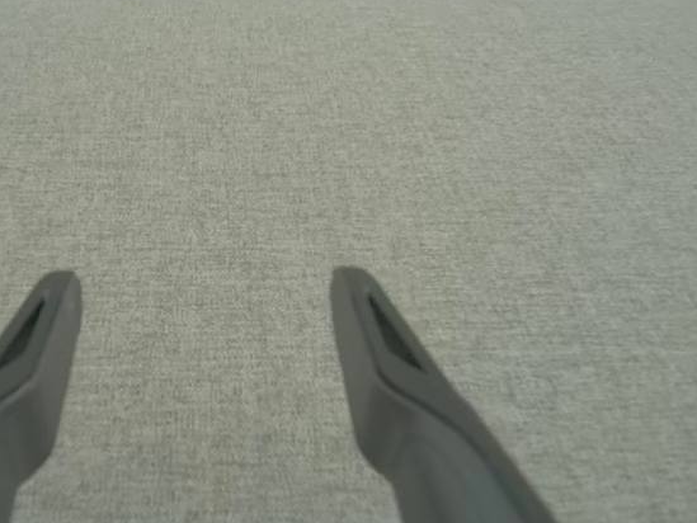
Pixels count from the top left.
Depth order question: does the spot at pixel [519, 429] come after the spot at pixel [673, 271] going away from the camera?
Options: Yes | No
No
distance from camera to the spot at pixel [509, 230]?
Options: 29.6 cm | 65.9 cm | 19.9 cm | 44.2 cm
19.9 cm
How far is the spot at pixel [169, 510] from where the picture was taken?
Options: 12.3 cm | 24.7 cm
12.3 cm
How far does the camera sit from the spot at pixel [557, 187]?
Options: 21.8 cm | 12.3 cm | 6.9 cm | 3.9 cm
21.8 cm
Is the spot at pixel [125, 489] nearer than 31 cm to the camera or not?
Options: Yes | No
Yes
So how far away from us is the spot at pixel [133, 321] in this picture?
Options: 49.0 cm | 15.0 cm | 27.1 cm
15.0 cm
